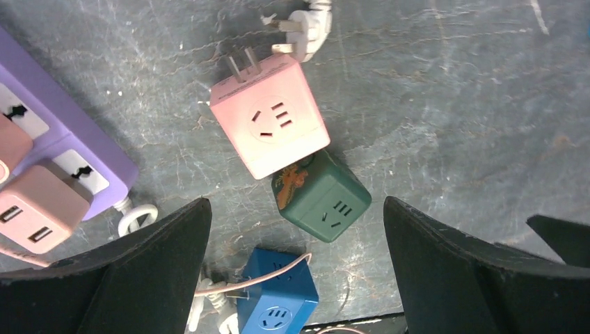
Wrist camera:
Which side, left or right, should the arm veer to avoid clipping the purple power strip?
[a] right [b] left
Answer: a
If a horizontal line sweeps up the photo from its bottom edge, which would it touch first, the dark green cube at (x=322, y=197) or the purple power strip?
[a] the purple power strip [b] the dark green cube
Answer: b
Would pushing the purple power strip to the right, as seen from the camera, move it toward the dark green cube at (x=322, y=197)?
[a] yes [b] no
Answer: a
